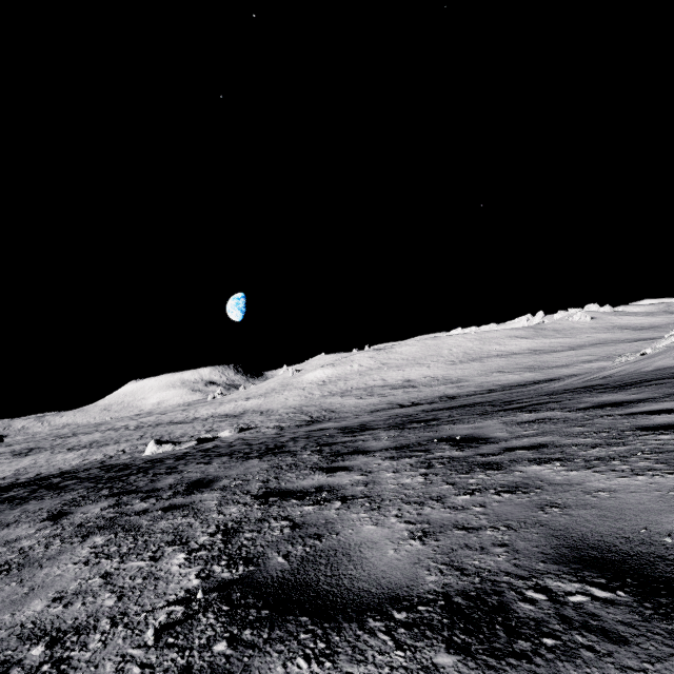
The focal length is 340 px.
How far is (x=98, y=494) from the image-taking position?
6.43 m

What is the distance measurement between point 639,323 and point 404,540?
95.2 m

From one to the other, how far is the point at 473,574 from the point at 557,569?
0.34 metres

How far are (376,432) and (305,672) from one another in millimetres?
7531

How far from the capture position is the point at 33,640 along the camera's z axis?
1.64m

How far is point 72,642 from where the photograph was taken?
155 centimetres

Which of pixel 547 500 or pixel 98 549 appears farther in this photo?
pixel 98 549

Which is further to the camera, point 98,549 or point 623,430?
point 623,430

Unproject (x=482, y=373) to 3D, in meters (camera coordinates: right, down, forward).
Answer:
(20.07, 5.00, 46.38)

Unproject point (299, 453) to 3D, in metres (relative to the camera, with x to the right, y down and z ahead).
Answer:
(-0.77, 2.41, 6.96)

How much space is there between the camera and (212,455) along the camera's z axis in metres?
11.2

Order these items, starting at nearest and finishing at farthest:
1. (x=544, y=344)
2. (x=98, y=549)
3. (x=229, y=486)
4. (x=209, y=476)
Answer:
(x=98, y=549) < (x=229, y=486) < (x=209, y=476) < (x=544, y=344)

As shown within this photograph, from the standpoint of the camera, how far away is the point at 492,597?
1.32m

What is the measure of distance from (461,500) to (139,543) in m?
2.68

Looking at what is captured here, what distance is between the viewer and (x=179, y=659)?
130 centimetres

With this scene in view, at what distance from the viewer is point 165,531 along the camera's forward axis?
3092 mm

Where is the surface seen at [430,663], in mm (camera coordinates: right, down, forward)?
(293, 1029, 1061)

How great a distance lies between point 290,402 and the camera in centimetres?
5772

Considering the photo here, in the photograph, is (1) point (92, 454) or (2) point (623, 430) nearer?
(2) point (623, 430)

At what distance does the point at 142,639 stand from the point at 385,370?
6728cm

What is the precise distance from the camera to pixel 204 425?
1829 inches

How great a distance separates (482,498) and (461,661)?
152cm

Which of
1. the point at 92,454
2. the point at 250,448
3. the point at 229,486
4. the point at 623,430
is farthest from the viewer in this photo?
the point at 92,454
